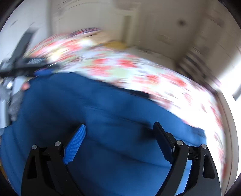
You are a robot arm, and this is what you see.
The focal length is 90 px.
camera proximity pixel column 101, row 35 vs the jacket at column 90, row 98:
the jacket at column 90, row 98
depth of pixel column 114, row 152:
0.104 m
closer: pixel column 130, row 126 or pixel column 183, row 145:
pixel column 183, row 145
